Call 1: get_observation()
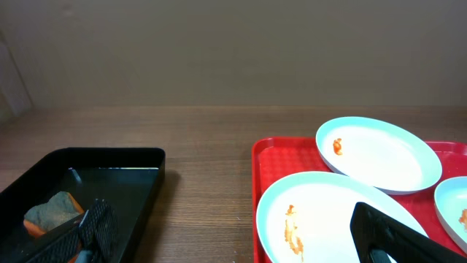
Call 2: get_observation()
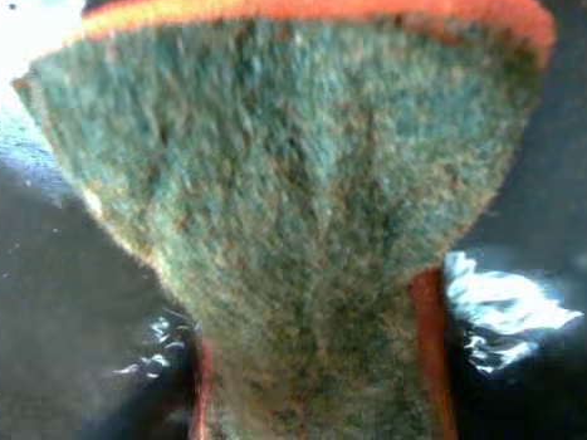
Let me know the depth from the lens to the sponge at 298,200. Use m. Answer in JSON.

{"value_m": 0.069}

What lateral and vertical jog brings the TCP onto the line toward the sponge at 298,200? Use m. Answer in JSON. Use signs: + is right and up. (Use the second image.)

{"right_m": -0.003, "up_m": 0.044}

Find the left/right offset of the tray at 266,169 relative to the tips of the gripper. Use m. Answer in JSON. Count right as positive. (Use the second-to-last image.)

{"right_m": 0.053}

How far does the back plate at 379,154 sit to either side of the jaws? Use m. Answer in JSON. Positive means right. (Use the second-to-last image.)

{"right_m": 0.250}

